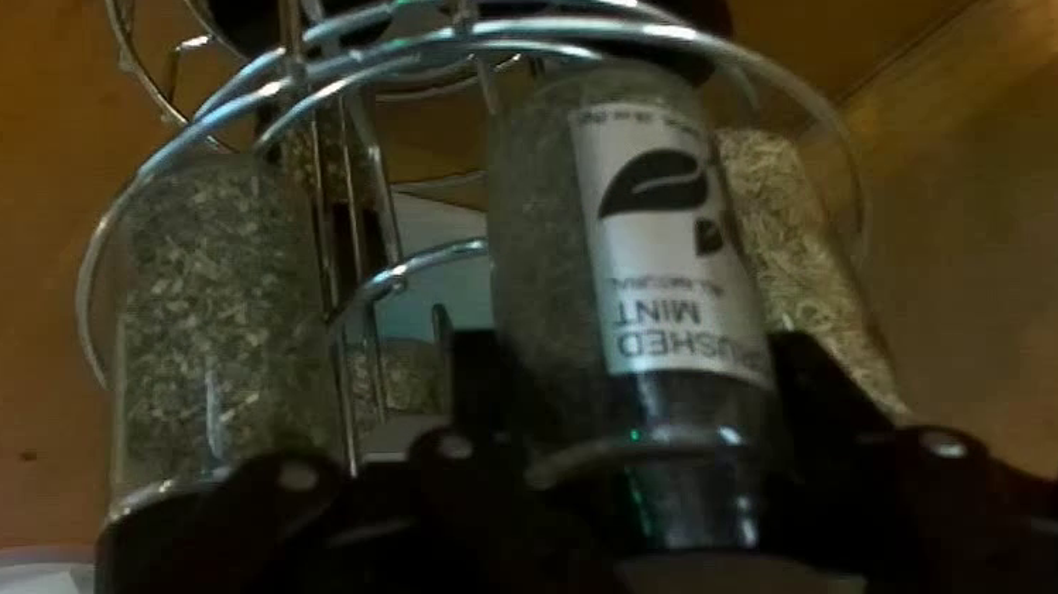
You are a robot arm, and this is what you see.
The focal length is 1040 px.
distance camera the spice bottle at (629, 328)
A) 6.8 centimeters
B) 10.0 centimeters
C) 21.4 centimeters
D) 14.7 centimeters
D
I'd like to know the width of the spice bottle at (629, 328).
A) 5.5 centimeters
B) 3.9 centimeters
C) 2.7 centimeters
B
